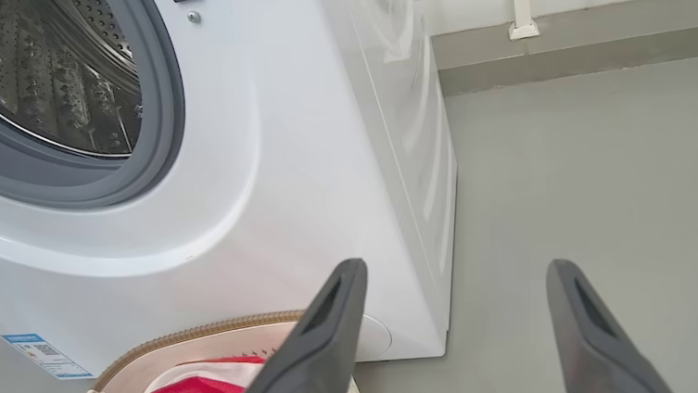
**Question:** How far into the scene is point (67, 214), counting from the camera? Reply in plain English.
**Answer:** Roughly 51.7cm from the viewpoint.

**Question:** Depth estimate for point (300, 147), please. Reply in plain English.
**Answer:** That's 37.8cm.

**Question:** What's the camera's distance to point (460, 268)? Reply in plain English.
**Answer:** Roughly 65.6cm.

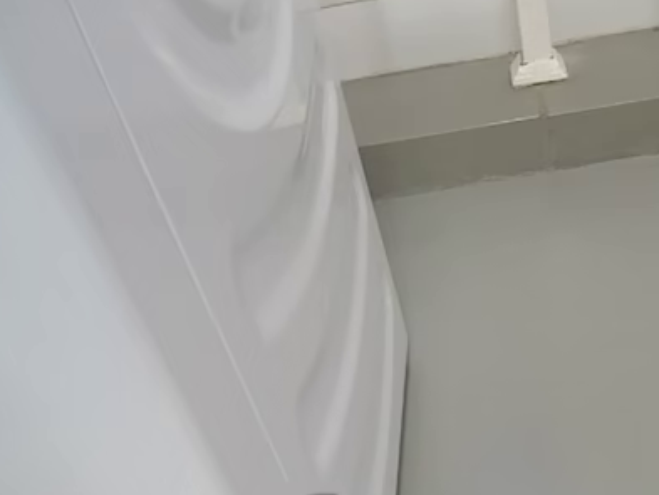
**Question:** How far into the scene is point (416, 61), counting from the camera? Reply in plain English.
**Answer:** Roughly 124.6cm from the viewpoint.

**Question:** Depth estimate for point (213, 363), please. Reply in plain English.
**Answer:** That's 34.0cm.

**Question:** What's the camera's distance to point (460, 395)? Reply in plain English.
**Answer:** Roughly 72.5cm.

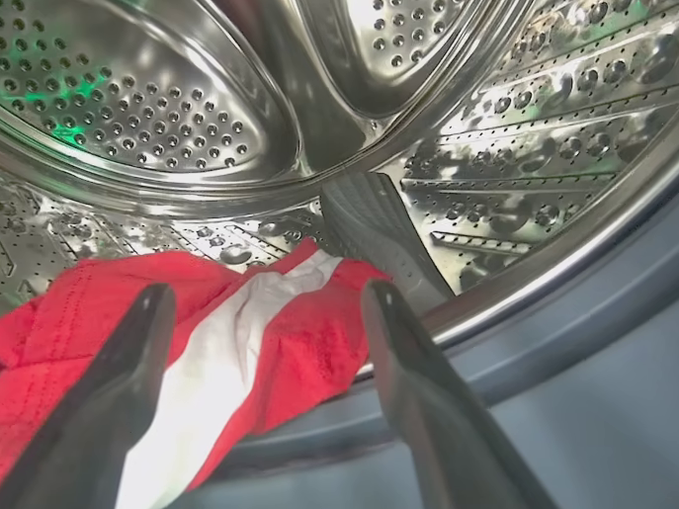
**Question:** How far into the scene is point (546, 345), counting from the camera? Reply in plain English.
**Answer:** Roughly 15.4cm from the viewpoint.

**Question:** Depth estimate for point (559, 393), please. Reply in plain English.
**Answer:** That's 14.5cm.

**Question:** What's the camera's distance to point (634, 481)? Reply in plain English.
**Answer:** Roughly 12.5cm.

